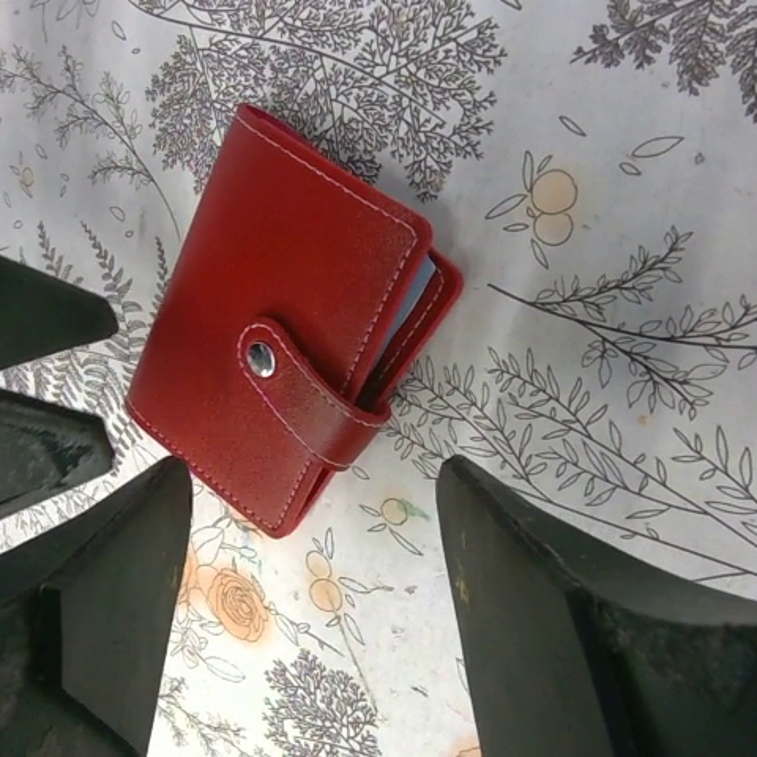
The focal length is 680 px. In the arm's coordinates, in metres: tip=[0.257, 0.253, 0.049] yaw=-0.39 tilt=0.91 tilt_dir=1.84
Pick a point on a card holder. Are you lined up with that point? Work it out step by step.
Card holder: pixel (313, 290)
Going straight down, the gripper lands at: (416, 428)
Gap right in the picture ≈ -0.018 m
Gap up in the picture ≈ 0.037 m
Picture right, in the arm's axes = (cos(yaw), sin(yaw)) = (cos(-0.39), sin(-0.39)) = (0.925, -0.380)
Picture up, in the arm's axes = (-sin(yaw), cos(yaw)) = (0.380, 0.925)
Move = gap right × picture right + gap up × picture up = -0.018 × (0.925, -0.380) + 0.037 × (0.380, 0.925) = (-0.003, 0.041) m
New position = tip + move = (0.257, 0.253) + (-0.003, 0.041) = (0.254, 0.294) m
Distance to move = √((-0.003)² + 0.041²) = 0.041 m
Lined up (within 0.02 m)? 0.041 ≥ 0.02, so no
